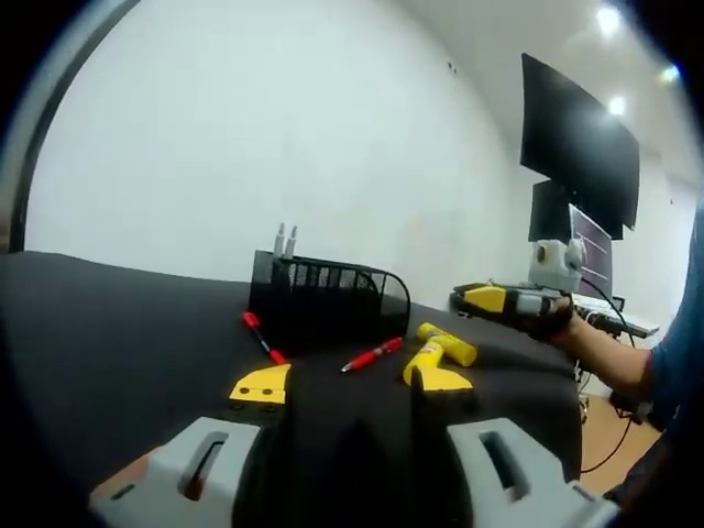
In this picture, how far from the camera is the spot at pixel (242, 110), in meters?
0.459

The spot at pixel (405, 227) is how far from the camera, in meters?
0.921

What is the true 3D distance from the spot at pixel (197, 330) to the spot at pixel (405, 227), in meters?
0.832

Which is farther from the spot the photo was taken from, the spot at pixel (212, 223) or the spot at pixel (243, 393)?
spot at pixel (212, 223)

